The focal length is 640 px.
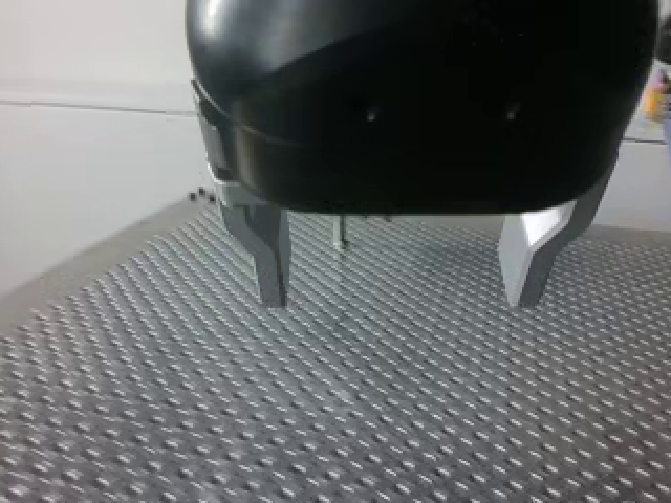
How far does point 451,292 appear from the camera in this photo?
59.9 cm

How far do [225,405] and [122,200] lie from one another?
3.818ft

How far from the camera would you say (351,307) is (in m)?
0.566

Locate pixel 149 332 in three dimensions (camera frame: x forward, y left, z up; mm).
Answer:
(517, 150, -65)

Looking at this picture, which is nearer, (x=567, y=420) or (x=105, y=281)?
(x=567, y=420)

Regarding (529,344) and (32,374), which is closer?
(32,374)

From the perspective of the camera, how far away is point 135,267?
64.3cm

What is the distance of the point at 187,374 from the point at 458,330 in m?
0.222

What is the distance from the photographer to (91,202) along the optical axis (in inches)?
59.52

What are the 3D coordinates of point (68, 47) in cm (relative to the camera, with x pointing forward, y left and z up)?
(167.6, 68.6, 52.5)

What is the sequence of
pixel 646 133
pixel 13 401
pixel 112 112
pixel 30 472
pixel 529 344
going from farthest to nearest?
pixel 112 112
pixel 646 133
pixel 529 344
pixel 13 401
pixel 30 472

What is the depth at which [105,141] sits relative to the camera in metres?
1.444

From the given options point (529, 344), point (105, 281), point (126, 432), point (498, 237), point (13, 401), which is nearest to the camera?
point (126, 432)

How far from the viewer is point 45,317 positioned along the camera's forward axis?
537mm

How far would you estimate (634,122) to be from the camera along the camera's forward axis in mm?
1220

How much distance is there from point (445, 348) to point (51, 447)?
0.284 meters

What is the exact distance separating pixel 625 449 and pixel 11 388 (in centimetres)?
40.3

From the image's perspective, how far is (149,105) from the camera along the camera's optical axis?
1402mm

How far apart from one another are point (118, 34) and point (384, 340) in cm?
139.9

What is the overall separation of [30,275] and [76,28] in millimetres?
639

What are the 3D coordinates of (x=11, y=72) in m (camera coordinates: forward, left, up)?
(1.755, 0.870, 0.481)

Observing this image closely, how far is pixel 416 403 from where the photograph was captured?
427 mm

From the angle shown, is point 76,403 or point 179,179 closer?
point 76,403
